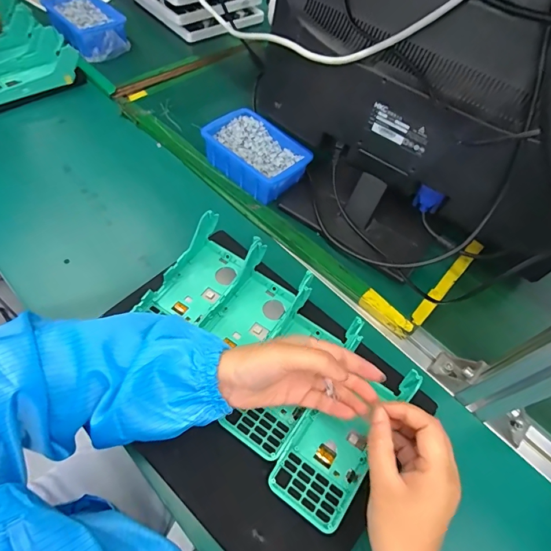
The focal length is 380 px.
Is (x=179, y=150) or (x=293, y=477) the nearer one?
(x=293, y=477)

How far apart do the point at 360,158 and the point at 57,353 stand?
0.408 m

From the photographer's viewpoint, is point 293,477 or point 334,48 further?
point 334,48

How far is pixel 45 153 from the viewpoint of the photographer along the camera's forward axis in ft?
2.132

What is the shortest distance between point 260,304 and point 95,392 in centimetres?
20.4

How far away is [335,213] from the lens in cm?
53.2

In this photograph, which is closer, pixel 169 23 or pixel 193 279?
pixel 193 279

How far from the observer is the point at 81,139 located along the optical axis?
66.0 centimetres

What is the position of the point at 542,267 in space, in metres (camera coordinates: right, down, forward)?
(0.361, -0.011, 0.510)

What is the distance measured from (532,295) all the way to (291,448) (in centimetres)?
39.9

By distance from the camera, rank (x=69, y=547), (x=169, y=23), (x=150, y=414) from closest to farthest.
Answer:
(x=69, y=547), (x=150, y=414), (x=169, y=23)

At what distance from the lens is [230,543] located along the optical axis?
337 millimetres

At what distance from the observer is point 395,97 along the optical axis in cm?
42.1

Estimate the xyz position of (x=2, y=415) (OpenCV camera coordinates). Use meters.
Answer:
(-0.219, 0.112, 0.302)

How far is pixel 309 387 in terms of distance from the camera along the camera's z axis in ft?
1.205

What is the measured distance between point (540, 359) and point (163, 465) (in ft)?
1.172

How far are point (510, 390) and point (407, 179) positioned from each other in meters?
0.262

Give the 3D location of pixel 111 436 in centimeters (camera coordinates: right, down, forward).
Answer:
(-14.2, 13.9, 32.6)

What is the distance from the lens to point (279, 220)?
539 mm

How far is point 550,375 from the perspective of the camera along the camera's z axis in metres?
0.326

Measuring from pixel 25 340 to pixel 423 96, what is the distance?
457 mm

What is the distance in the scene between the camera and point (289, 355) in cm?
32.3

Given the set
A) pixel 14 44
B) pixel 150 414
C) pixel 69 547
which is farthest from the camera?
pixel 14 44
